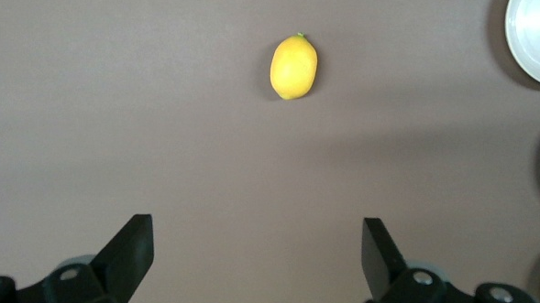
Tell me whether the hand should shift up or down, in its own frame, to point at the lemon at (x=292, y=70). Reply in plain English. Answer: In the end effector's frame, the vertical direction toward the lemon at (x=292, y=70) is up.
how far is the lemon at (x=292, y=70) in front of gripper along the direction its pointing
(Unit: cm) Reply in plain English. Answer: The along-axis distance from the fingertips to the lemon at (x=292, y=70) works out to 30.0 cm.
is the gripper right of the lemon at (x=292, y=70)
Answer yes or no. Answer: no
